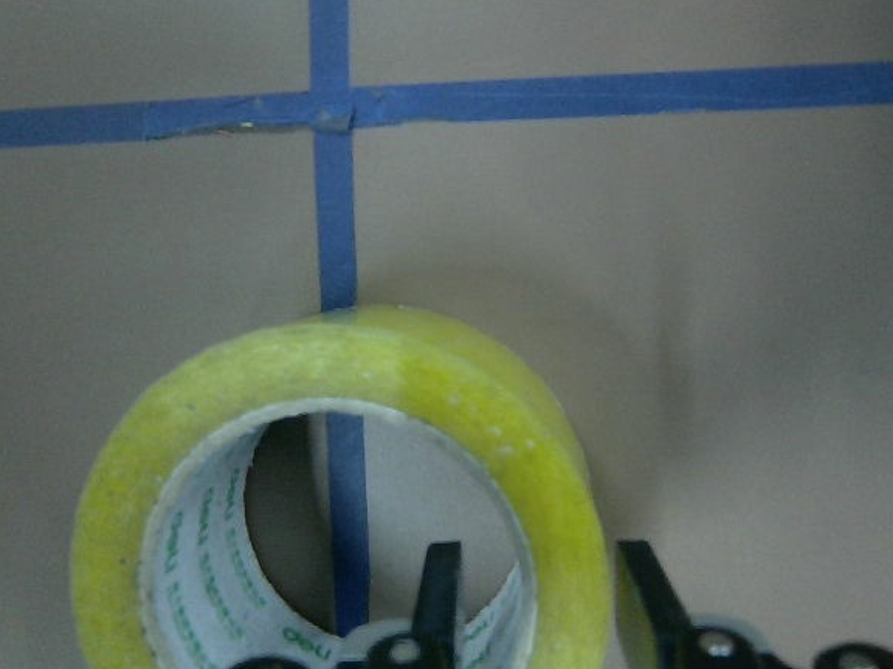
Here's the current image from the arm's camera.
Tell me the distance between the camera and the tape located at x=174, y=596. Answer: 15.5 cm
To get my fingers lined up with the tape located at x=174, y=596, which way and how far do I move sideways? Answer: 7.9 cm to the left
